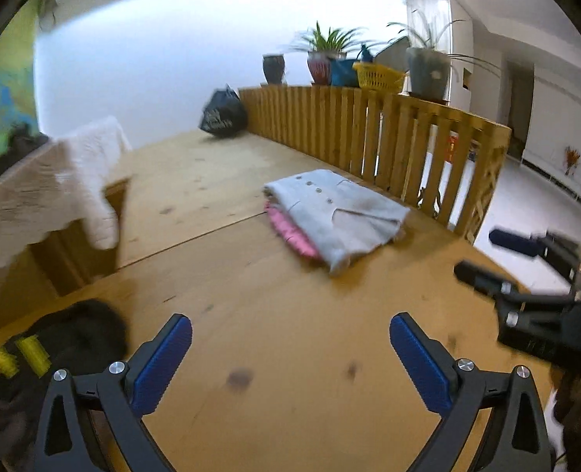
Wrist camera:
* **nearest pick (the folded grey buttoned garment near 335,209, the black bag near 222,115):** folded grey buttoned garment
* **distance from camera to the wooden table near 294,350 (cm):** 28.4
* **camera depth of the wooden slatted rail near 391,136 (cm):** 56.0
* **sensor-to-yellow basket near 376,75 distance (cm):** 54.9
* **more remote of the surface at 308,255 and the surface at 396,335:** surface at 308,255
